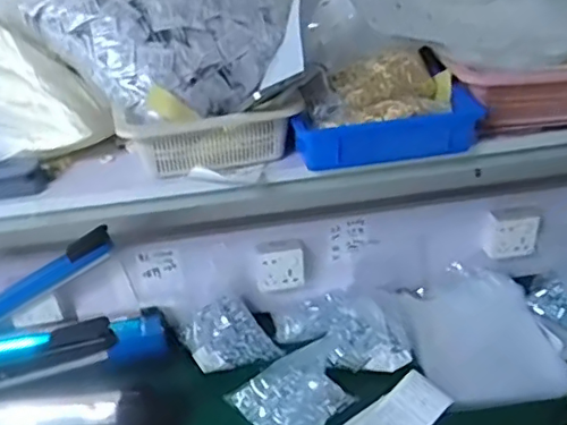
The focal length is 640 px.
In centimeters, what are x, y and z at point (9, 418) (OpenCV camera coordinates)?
(-41.4, 31.2, 93.9)

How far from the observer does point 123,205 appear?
0.843 m

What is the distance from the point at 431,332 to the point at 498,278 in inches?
6.32

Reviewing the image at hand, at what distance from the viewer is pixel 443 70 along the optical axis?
3.005ft

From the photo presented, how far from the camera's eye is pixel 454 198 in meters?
1.149

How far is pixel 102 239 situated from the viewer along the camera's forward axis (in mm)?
1037

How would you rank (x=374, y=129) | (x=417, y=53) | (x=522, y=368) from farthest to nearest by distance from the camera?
(x=522, y=368)
(x=417, y=53)
(x=374, y=129)

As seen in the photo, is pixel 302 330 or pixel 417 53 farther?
pixel 302 330

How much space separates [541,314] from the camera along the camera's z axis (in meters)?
1.177

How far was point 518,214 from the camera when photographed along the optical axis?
3.860 feet

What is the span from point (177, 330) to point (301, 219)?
314mm

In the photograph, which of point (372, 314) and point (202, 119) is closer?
point (202, 119)

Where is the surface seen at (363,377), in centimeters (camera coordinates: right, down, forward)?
(13.4, 27.9, 107.8)

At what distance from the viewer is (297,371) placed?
1.065 metres

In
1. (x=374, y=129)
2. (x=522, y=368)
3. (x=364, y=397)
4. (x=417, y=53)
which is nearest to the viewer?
(x=374, y=129)

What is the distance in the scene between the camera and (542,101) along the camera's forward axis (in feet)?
2.776

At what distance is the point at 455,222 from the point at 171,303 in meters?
0.543

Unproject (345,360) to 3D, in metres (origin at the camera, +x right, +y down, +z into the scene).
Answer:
(0.105, 0.253, 1.090)

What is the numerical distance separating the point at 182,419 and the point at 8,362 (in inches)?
11.02

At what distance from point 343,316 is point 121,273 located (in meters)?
0.404

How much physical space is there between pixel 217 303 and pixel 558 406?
58.2cm

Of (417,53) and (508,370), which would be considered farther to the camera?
(508,370)

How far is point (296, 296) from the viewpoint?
4.022ft
